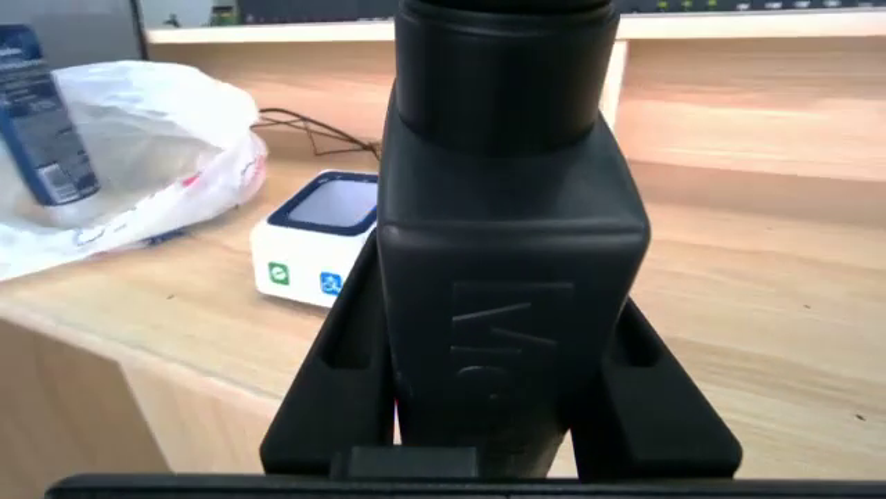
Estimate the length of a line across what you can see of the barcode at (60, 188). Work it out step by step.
Actual span ≈ 3.8 cm
Edge pixels: (50, 166), (67, 202)
Span in the image = √((67 - 50)² + (202 - 166)²) = 40 px
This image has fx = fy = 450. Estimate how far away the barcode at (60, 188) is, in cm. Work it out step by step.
Distance from the camera = focal length · actual span / span in the image = 450 · 3.8 / 40 = 42.8 cm
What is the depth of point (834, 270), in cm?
35.0
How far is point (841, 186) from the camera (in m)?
0.481
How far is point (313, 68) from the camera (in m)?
0.711
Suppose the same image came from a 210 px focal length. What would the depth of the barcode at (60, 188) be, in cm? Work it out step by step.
Distance from the camera = focal length · actual span / span in the image = 210 · 3.8 / 40 = 19.9 cm
